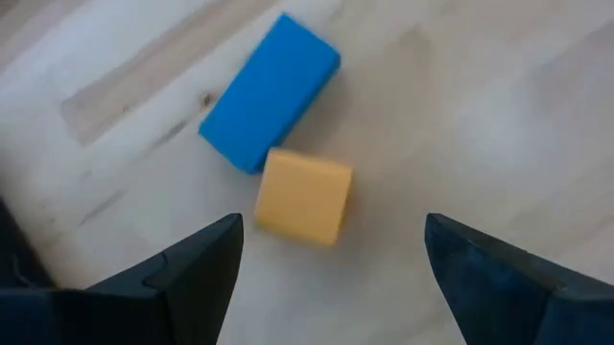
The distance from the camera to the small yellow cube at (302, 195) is 109 mm.
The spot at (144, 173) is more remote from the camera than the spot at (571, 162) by 22 mm.
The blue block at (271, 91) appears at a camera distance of 120 mm.
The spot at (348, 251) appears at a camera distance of 135 mm.
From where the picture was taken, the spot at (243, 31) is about 138 mm away.
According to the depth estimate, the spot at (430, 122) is 129 mm from the camera.
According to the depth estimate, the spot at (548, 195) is 125 mm from the camera.
